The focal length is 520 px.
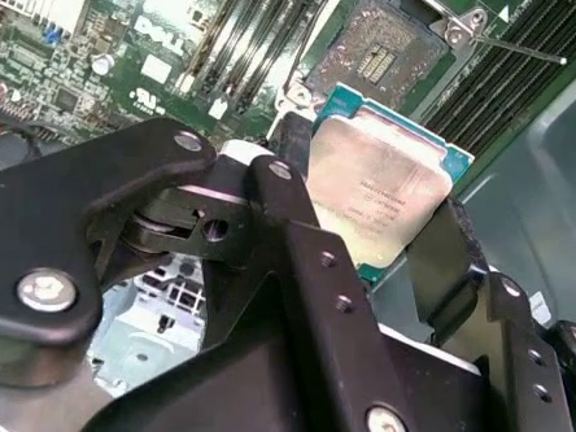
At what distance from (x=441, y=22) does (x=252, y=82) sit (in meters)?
0.101

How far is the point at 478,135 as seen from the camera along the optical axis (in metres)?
0.280

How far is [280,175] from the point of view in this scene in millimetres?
110

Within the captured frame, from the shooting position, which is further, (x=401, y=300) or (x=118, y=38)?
(x=401, y=300)

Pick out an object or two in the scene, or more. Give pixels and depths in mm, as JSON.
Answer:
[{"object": "cpu", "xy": [376, 200], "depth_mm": 146}]

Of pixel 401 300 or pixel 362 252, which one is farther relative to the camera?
pixel 401 300

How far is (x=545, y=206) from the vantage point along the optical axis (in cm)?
23.6

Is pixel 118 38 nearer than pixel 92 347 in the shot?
Yes

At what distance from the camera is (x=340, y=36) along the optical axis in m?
0.257

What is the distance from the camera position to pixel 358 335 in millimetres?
73

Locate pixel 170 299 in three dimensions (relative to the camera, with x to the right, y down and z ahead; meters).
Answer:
(-0.066, 0.047, 0.296)

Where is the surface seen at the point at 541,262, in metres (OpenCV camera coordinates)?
(0.113, 0.021, 0.221)

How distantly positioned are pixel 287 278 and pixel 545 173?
21.2 cm

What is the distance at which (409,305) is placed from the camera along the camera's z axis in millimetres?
303

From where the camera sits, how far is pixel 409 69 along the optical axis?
26.3 cm

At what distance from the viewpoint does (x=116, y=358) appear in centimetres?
30.0

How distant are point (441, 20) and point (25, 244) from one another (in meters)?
0.232

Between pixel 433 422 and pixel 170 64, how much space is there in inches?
9.71
